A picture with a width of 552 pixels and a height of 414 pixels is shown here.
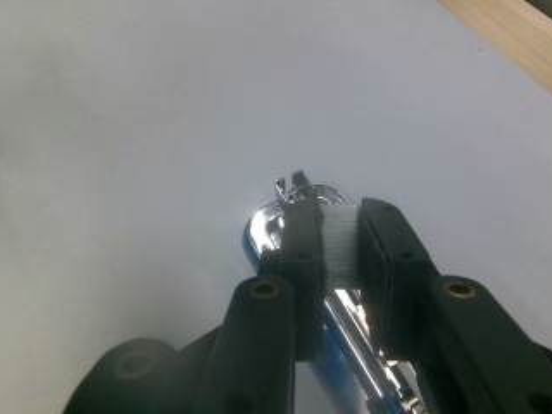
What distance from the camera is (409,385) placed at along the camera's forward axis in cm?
13.2

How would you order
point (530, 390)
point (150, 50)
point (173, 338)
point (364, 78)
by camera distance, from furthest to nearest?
1. point (150, 50)
2. point (364, 78)
3. point (173, 338)
4. point (530, 390)

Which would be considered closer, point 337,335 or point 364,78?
point 337,335

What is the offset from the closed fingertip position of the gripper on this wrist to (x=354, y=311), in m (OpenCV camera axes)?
(0.014, 0.034, 0.038)

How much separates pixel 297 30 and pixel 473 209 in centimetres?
18.6

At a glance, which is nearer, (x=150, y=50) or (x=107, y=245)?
(x=107, y=245)

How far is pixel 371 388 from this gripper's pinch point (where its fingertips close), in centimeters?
7.2

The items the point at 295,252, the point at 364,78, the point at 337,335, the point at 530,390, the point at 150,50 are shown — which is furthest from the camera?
the point at 150,50

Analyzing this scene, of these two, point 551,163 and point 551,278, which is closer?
point 551,278

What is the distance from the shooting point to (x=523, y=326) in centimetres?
16.7

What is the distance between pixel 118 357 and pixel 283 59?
0.245 meters

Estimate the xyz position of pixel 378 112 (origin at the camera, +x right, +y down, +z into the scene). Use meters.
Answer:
(0.067, -0.061, 0.239)

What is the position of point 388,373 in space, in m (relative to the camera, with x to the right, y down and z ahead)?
(0.042, 0.062, 0.136)

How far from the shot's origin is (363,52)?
268 mm

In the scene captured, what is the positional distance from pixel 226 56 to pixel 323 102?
0.271 ft

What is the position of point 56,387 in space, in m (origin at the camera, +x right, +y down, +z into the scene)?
(-0.096, 0.079, 0.170)

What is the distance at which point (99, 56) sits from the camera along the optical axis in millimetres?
280

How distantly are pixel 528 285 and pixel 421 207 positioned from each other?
65 millimetres

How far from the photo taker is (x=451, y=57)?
0.260m

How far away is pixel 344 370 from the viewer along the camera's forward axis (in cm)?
15.3

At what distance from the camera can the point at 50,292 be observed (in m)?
0.192

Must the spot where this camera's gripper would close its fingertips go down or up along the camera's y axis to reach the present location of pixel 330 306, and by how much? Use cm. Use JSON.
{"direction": "down", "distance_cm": 3.3}

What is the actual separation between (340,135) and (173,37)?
0.154m

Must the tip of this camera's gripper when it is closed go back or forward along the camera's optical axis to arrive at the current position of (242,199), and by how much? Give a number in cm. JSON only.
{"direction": "forward", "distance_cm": 10.1}

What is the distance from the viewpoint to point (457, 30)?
0.903 ft

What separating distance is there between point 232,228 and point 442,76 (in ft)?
0.587

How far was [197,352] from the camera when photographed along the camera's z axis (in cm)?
6.5
